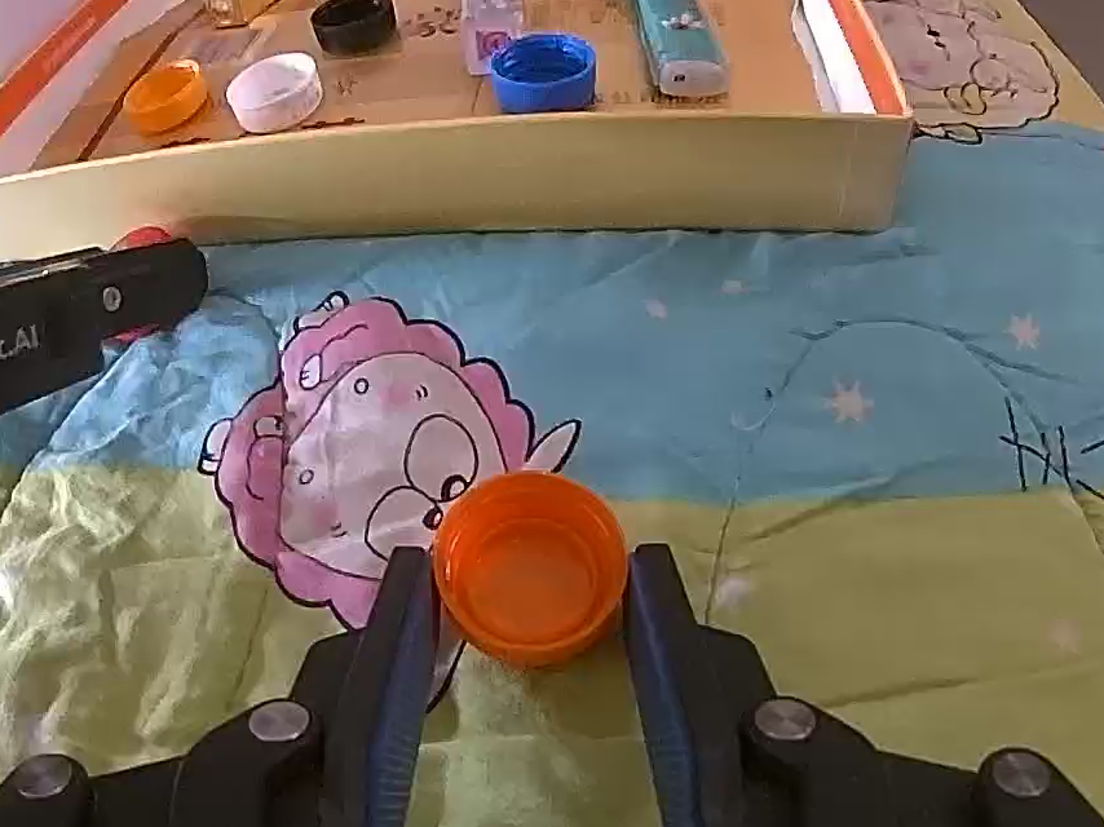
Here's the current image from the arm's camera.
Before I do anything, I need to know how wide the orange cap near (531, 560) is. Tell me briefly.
About 29mm.

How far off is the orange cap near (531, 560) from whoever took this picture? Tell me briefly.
Looks like 121mm.

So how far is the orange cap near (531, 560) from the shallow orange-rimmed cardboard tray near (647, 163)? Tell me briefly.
Somewhere around 94mm.

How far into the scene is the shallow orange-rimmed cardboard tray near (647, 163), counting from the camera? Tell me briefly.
Looks like 172mm.

